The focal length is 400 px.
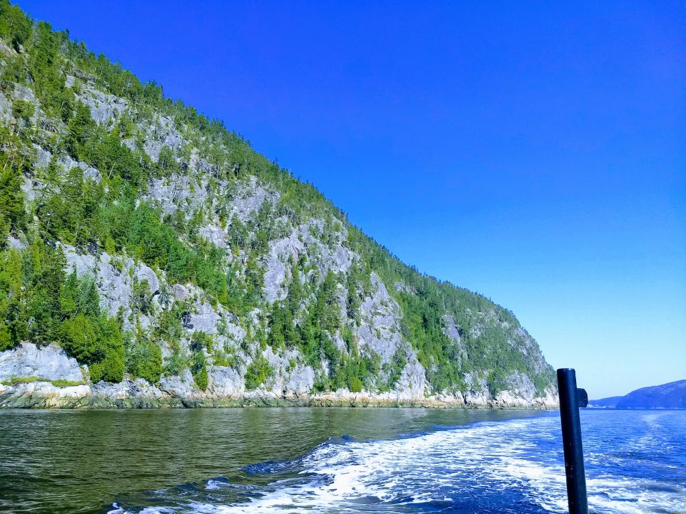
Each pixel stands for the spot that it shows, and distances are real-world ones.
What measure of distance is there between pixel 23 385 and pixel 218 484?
181 ft

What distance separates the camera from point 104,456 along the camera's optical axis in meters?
19.0

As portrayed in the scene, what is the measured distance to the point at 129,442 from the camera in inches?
940

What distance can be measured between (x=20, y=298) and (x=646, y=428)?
9095 cm

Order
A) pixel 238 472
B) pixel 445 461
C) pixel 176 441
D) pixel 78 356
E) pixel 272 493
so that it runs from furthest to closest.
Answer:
1. pixel 78 356
2. pixel 176 441
3. pixel 445 461
4. pixel 238 472
5. pixel 272 493

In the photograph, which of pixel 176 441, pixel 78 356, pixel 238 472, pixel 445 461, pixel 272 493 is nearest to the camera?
pixel 272 493

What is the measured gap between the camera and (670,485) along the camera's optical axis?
1653 centimetres

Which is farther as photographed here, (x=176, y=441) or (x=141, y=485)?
(x=176, y=441)

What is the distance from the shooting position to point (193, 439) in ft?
86.1

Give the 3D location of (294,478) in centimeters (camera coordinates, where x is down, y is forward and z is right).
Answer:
(872, 1560, -191)

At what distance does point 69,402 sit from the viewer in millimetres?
56969

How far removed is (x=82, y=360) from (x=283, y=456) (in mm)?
57518

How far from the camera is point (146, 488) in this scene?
42.5 feet

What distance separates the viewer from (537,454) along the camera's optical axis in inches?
947

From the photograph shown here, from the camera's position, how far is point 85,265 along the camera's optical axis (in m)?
73.4

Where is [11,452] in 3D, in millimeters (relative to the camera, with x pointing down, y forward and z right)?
(9437, 19125, -15987)

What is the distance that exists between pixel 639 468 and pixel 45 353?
69.8 metres

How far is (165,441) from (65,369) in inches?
1847

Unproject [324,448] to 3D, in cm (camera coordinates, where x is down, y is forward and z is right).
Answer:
(1127, 2339, -109)

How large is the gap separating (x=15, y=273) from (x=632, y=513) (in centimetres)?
7629

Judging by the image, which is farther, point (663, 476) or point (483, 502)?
point (663, 476)

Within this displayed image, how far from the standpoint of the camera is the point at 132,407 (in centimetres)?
6419
